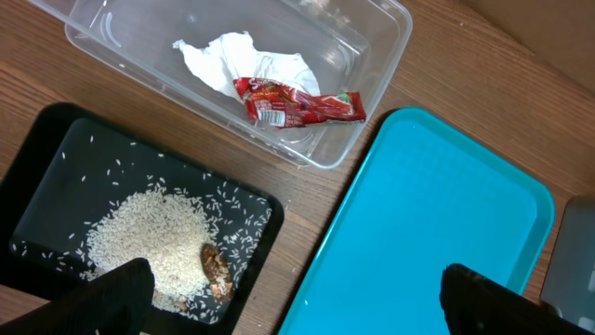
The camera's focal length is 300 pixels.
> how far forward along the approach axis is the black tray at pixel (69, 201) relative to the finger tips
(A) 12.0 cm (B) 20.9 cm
B
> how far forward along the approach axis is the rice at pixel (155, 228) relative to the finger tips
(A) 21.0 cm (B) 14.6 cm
A
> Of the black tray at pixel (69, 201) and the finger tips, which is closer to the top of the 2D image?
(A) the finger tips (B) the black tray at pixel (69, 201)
B
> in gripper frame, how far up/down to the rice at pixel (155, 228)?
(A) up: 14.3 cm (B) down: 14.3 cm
B
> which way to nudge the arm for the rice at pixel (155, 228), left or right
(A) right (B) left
B
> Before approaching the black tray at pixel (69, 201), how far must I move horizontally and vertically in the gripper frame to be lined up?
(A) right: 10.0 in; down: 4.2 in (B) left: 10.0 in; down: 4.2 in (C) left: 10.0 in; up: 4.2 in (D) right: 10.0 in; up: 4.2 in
B
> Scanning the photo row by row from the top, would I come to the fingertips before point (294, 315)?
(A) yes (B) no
A
